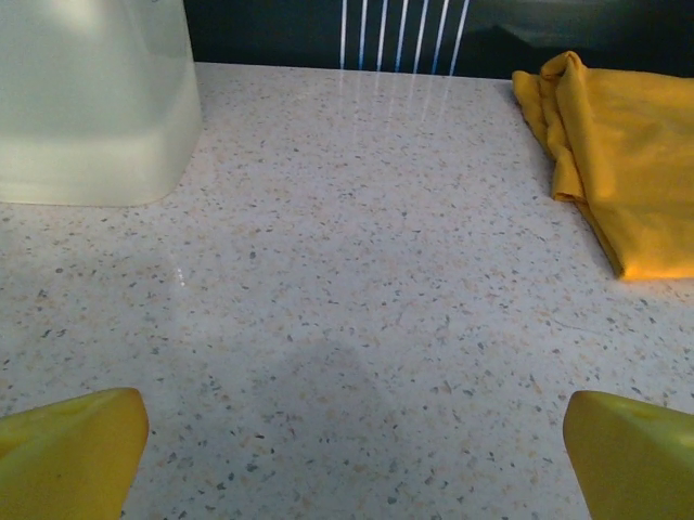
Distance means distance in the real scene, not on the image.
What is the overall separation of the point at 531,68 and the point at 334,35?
0.660 feet

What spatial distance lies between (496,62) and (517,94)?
0.08 meters

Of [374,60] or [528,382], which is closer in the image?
[528,382]

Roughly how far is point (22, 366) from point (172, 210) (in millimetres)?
111

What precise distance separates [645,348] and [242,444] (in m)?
0.19

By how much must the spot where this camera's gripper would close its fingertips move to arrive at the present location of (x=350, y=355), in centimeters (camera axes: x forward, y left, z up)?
(9.8, 0.0, -0.9)

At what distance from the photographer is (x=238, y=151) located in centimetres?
29.8

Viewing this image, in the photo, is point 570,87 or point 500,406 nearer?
point 500,406

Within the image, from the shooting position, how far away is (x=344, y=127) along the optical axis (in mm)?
327

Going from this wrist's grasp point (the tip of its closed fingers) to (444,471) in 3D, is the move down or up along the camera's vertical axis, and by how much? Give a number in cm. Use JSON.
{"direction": "down", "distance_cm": 4.7}

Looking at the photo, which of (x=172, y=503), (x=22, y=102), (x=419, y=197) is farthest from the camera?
(x=419, y=197)

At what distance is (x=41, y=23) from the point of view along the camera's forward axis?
176mm

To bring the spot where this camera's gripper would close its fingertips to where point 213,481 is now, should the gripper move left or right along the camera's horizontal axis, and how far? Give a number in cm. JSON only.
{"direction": "left", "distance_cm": 5.0}

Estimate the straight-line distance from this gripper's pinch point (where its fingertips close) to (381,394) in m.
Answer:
0.09

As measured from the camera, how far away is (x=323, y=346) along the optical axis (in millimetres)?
194

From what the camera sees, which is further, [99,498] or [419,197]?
[419,197]

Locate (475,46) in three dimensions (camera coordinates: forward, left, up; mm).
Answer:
(407, -125, 207)

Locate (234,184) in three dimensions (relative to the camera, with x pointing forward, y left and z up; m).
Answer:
(0.272, 0.072, 0.048)

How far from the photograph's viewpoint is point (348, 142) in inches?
12.31

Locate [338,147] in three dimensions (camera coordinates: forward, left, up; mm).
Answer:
(307, 6, 81)

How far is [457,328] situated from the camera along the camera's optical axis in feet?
0.67

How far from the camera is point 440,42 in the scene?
0.40 m

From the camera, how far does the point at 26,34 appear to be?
0.585ft

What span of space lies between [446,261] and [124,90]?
0.622 ft

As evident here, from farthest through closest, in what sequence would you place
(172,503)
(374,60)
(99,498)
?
(374,60), (172,503), (99,498)

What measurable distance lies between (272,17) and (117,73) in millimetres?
233

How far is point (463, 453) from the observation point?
0.540ft
